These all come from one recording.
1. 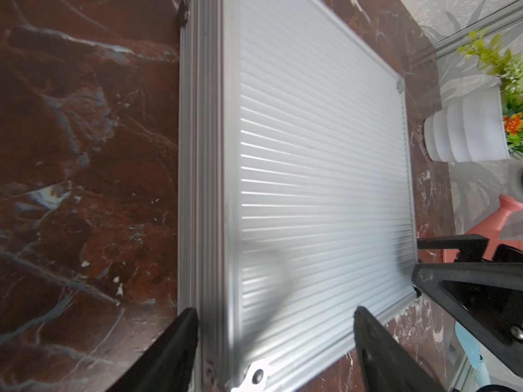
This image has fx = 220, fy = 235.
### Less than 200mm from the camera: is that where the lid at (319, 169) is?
yes

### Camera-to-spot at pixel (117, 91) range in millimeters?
125

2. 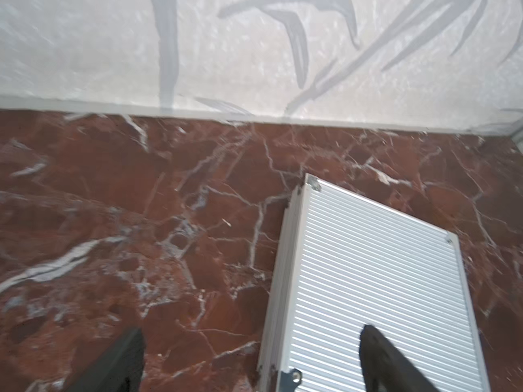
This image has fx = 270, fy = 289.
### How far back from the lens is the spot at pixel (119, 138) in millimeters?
337

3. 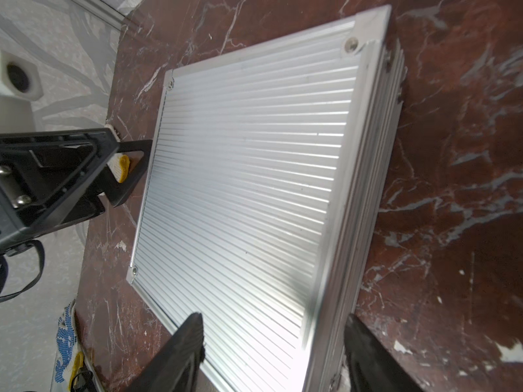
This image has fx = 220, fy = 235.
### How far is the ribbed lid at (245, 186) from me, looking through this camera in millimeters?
138

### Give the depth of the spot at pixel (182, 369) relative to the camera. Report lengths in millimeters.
76

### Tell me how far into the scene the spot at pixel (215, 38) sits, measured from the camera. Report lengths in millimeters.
291

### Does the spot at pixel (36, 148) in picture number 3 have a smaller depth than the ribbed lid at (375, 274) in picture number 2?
yes

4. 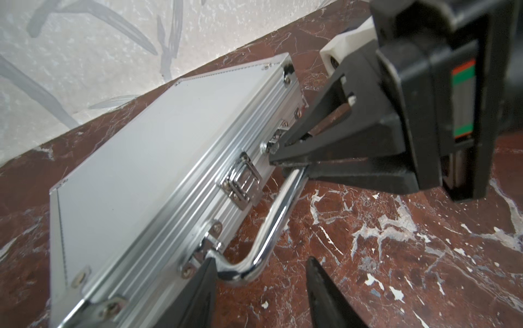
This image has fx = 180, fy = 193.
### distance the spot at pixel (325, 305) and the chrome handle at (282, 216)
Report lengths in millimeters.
45

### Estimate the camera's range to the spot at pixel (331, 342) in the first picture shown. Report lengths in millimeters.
121

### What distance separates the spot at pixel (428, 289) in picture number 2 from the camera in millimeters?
297

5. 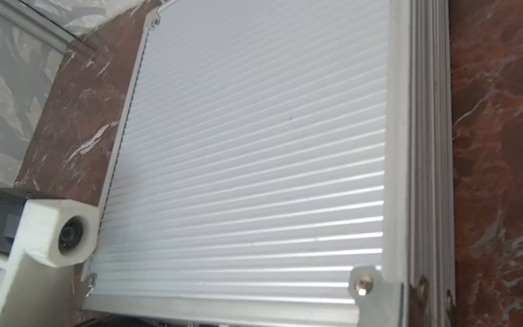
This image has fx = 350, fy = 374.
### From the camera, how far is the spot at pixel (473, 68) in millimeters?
172

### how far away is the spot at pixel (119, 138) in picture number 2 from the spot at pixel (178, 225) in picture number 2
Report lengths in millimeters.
134

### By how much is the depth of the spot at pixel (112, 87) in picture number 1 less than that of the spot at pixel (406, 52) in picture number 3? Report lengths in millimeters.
21

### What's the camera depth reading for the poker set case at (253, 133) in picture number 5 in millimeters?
185

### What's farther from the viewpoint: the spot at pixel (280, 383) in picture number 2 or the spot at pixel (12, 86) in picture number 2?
spot at pixel (12, 86) in picture number 2

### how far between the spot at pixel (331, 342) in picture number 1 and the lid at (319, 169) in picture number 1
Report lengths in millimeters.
91

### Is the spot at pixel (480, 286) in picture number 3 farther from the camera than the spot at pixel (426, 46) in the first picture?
no

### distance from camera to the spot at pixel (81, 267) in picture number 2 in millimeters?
258

